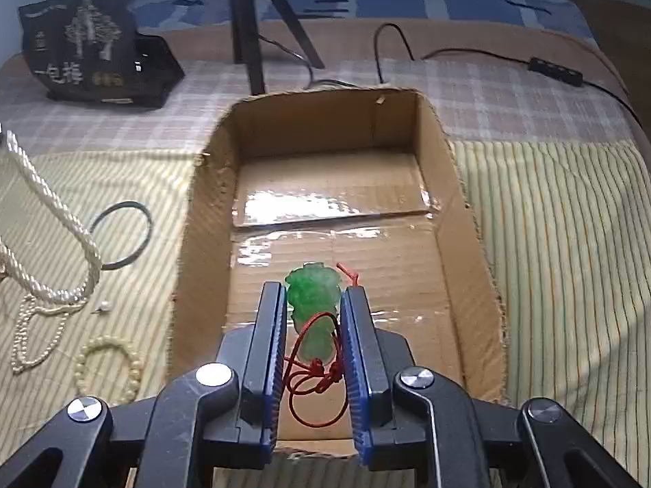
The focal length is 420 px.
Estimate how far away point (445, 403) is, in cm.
6.8
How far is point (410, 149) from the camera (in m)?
0.362
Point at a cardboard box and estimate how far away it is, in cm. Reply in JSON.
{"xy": [350, 176], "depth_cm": 34.9}
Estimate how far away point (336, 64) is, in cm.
48.2
